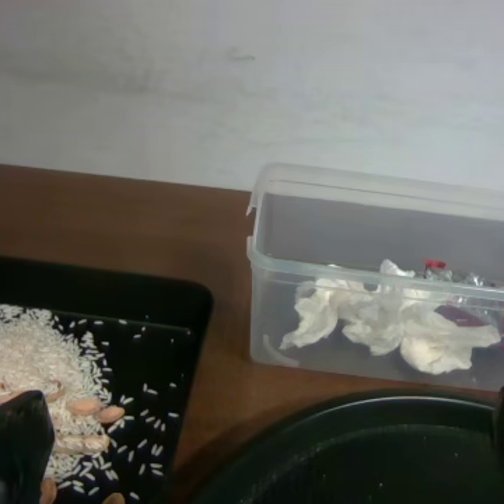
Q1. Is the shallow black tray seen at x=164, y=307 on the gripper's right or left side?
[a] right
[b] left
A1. [b] left

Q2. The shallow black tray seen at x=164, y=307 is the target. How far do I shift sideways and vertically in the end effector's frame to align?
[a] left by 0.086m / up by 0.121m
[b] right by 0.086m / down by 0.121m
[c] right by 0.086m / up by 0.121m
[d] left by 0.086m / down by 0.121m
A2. [d] left by 0.086m / down by 0.121m

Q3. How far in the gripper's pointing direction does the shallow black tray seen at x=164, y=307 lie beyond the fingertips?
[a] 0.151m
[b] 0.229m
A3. [b] 0.229m

